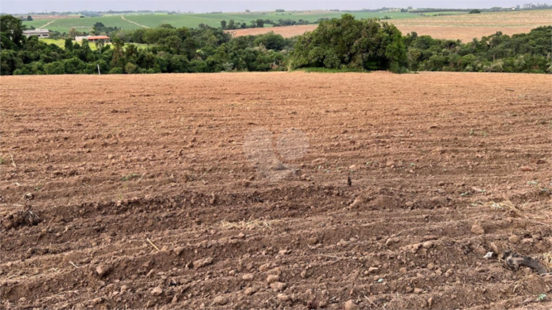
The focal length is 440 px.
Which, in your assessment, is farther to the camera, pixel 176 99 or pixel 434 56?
pixel 434 56

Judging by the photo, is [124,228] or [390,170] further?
[390,170]

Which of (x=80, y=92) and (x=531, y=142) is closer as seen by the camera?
(x=531, y=142)

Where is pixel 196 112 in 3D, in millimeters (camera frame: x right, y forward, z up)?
(-1610, 8945, 851)

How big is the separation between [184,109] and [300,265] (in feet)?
21.1

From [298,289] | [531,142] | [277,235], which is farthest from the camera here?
[531,142]

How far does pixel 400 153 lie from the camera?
6.20 meters

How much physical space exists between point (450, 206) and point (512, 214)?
577 mm

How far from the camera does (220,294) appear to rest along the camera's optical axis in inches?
124

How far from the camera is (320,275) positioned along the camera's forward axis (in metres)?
3.33

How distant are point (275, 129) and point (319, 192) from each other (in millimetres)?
3005

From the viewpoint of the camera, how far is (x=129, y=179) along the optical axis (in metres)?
5.04

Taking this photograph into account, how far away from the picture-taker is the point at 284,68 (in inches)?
1193

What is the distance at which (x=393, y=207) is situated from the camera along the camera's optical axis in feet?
14.8

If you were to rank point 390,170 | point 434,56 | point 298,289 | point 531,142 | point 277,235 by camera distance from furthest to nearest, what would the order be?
point 434,56 > point 531,142 > point 390,170 > point 277,235 > point 298,289

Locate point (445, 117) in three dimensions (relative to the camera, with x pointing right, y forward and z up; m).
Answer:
(3.35, 8.72, 0.74)

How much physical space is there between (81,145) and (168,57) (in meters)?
28.7

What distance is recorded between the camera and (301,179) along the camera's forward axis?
17.1 feet

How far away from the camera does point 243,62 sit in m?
38.0

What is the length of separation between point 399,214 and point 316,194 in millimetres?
909

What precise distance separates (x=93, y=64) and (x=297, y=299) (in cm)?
2730

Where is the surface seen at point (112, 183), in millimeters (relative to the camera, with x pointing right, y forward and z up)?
(-1821, 4918, -318)

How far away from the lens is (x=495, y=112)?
9266 millimetres
